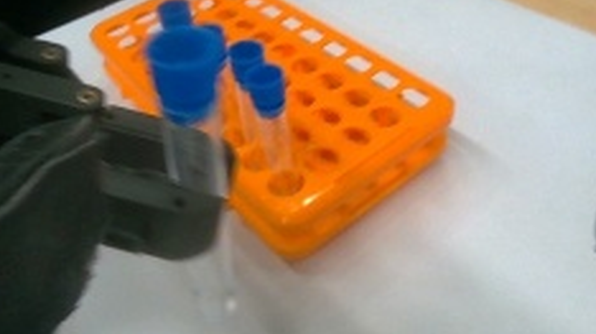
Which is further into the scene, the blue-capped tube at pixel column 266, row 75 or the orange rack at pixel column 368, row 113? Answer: orange rack
